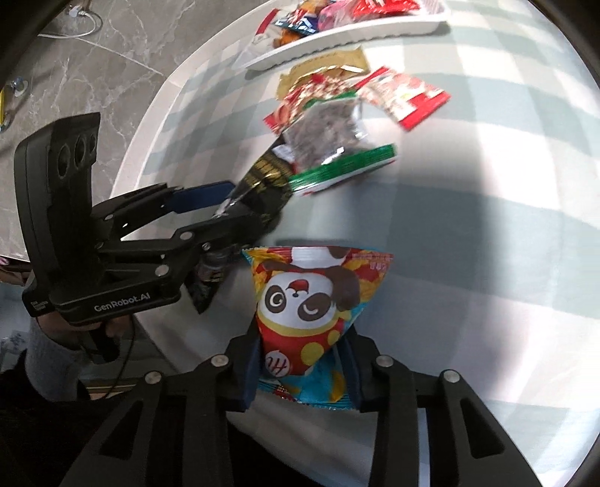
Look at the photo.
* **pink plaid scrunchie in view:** No
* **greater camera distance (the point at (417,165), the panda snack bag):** The point at (417,165)
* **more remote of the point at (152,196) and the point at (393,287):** The point at (152,196)
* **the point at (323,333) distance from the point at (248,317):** 9 cm
